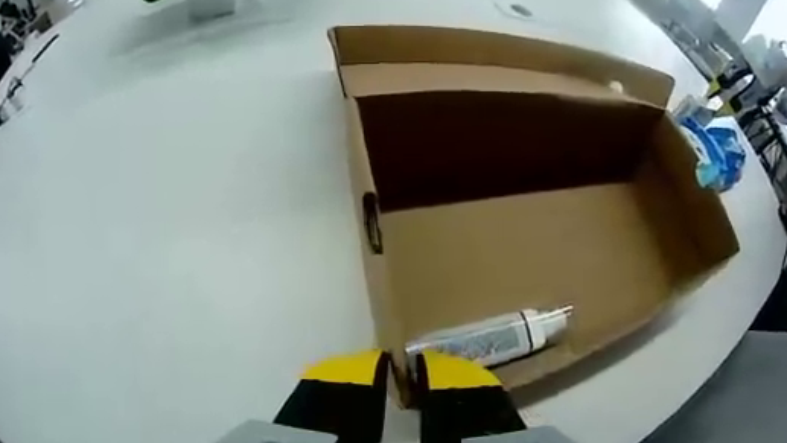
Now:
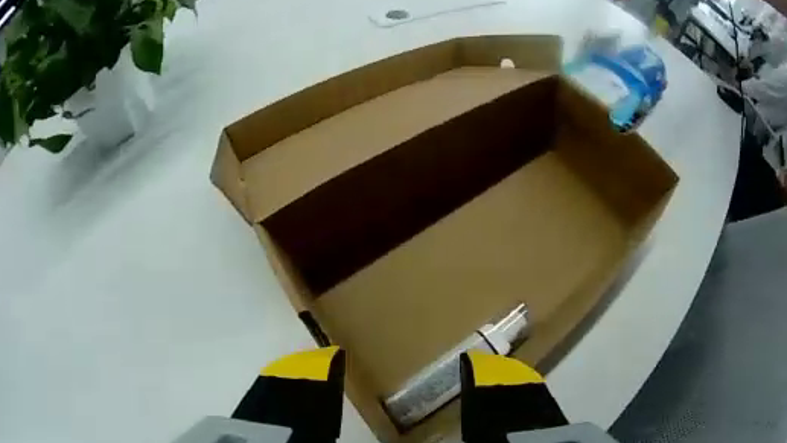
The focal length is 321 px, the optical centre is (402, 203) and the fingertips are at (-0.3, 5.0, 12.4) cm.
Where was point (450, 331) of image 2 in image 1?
[495, 301]
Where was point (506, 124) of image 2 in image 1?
[604, 132]
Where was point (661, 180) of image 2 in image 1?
[722, 245]
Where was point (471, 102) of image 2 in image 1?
[580, 94]
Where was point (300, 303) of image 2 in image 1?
[368, 184]
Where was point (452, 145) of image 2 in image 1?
[550, 128]
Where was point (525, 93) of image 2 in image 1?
[629, 113]
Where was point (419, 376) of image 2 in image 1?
[446, 335]
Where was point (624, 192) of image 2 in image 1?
[683, 247]
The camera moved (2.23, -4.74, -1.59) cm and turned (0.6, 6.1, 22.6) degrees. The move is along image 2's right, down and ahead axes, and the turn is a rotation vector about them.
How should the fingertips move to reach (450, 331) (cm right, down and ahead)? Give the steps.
Same point in image 1: (495, 301)
Lens distortion: too large to triangulate
Estimated depth ≈ 22.6 cm
Right of the camera ≈ 3.6 cm
Down from the camera ≈ 9.6 cm
From the fingertips = (right, down, depth) - fingertips = (3.6, 9.6, 22.6) - (-0.3, 5.0, 12.4) = (3.9, 4.6, 10.2) cm
Would the fingertips close on that exact spot? no
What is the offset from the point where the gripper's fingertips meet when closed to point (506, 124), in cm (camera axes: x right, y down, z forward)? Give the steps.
Same point in image 1: (604, 132)
Lens distortion: too large to triangulate
Estimated depth ≈ 26.5 cm
Right of the camera ≈ 9.0 cm
Down from the camera ≈ -7.0 cm
From the fingertips = (right, down, depth) - fingertips = (9.0, -7.0, 26.5) - (-0.3, 5.0, 12.4) = (9.3, -12.0, 14.1) cm
Would the fingertips close on that exact spot? no
